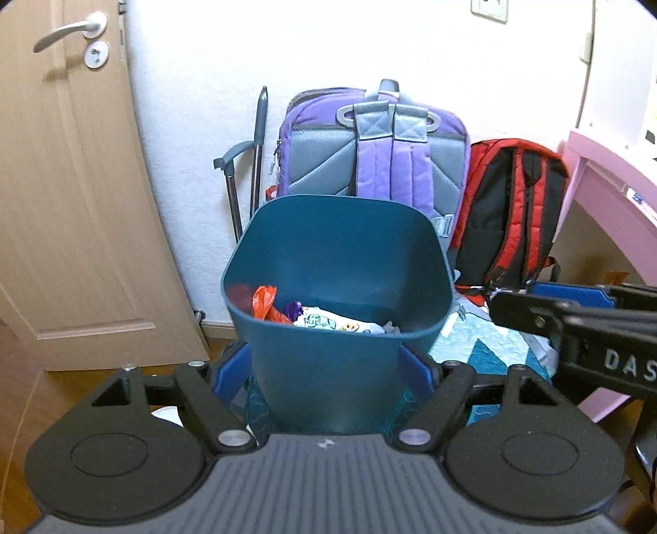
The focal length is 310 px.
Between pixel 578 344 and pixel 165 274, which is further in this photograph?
pixel 165 274

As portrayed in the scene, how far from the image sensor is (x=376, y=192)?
0.448 meters

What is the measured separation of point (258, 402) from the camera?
0.478 m

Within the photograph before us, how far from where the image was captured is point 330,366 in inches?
11.15

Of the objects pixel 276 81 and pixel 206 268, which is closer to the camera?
pixel 276 81

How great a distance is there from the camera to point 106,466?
0.041m

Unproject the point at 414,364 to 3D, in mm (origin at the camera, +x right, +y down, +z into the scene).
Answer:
(34, 35, 113)

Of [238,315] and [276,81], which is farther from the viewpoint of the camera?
[276,81]

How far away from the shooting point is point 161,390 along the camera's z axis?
0.083 metres

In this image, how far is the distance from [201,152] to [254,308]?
0.416m

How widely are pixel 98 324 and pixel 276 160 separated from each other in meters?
0.757

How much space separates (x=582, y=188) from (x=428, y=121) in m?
0.453

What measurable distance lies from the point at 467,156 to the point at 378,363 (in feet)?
1.211

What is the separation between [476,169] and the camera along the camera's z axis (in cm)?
54.3

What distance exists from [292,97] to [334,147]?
0.204 metres

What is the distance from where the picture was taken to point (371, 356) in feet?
0.870

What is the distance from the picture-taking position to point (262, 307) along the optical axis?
14.86 inches

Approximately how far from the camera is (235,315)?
257 mm

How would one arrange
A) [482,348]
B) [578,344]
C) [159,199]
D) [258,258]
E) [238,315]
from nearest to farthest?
[578,344] → [238,315] → [258,258] → [482,348] → [159,199]

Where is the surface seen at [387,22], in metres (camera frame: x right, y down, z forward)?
(0.113, -0.460, 0.417)

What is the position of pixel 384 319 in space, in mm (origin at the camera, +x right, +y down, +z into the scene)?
(99, 78, 511)

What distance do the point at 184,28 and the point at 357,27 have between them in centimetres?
33.1

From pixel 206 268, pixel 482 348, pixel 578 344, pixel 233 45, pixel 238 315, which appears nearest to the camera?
pixel 578 344
